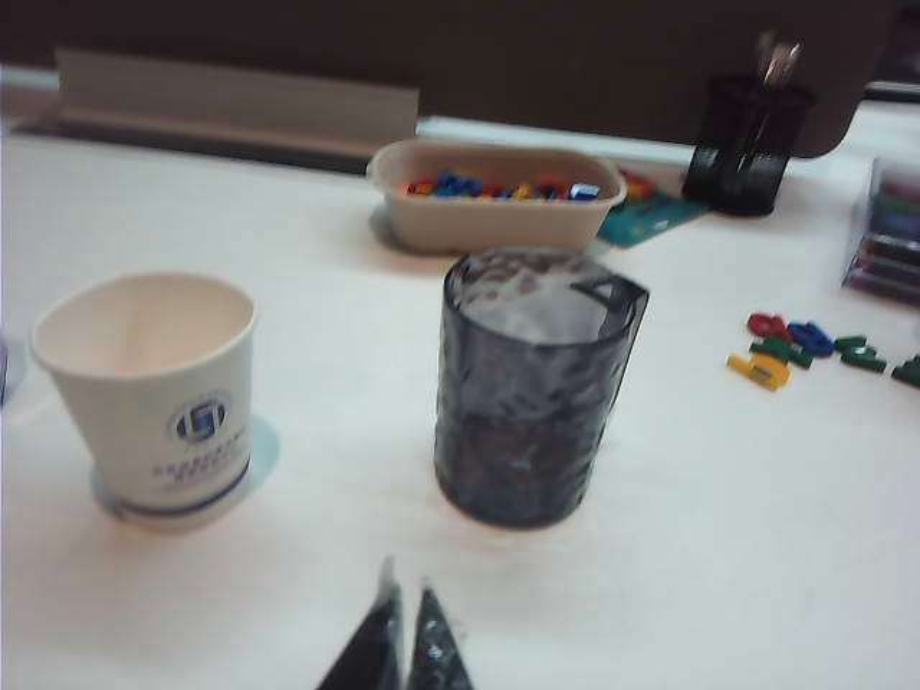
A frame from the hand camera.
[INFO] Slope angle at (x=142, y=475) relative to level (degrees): 85
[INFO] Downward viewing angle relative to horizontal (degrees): 36
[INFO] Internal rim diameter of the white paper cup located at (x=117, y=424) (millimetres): 67
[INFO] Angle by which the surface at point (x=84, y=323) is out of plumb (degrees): 10
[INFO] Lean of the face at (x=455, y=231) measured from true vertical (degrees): 17
